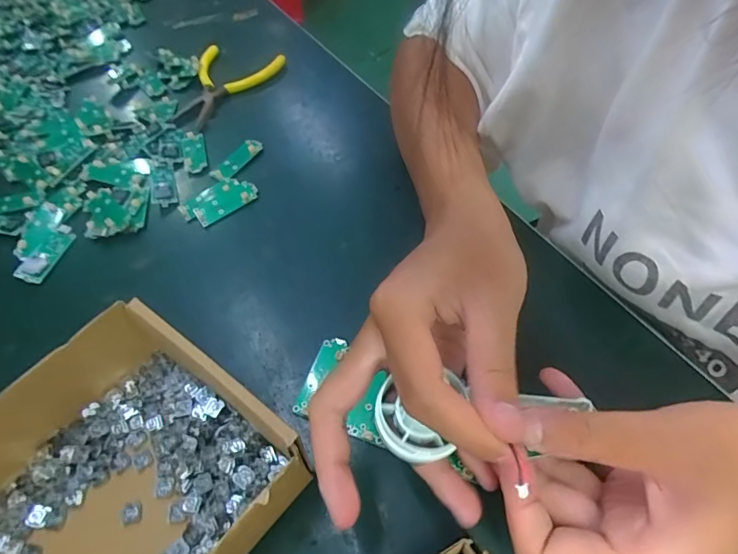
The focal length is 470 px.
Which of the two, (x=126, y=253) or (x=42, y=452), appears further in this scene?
(x=126, y=253)

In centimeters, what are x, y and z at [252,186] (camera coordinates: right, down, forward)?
(-9.4, -7.3, 38.1)

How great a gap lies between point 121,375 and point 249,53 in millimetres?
397

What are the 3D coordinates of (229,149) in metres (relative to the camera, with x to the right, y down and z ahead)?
(-0.121, -0.110, 0.410)

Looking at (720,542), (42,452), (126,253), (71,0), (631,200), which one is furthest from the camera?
(71,0)

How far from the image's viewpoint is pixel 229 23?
21.35 inches

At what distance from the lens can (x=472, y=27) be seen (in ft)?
1.024

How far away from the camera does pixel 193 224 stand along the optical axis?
1.212ft

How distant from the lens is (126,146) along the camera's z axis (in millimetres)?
422

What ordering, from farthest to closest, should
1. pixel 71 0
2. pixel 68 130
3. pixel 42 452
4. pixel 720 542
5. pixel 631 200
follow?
pixel 71 0 → pixel 68 130 → pixel 42 452 → pixel 631 200 → pixel 720 542

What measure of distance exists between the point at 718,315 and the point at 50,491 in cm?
36.9

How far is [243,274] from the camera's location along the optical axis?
1.122 feet

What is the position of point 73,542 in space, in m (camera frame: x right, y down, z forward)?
(-0.153, 0.137, 0.244)

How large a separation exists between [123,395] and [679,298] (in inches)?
12.59

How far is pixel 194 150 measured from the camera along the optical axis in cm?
41.6

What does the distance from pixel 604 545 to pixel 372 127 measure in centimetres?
37.1

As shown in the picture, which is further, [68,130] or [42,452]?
[68,130]

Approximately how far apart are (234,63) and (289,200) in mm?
237

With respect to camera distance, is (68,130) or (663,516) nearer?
(663,516)

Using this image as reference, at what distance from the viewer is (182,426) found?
26.7cm

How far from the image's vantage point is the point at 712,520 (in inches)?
6.16

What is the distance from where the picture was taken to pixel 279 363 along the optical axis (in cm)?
29.7

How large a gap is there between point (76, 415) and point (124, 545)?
8.2cm
